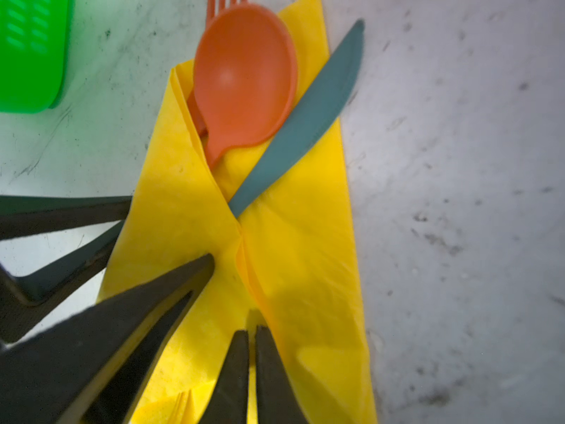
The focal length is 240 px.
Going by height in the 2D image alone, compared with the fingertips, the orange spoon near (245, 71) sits higher.
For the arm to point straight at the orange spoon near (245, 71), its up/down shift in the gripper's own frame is 9 centimetres up.
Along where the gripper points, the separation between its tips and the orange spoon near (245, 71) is 4 centimetres.
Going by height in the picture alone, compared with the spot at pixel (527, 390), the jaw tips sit higher.
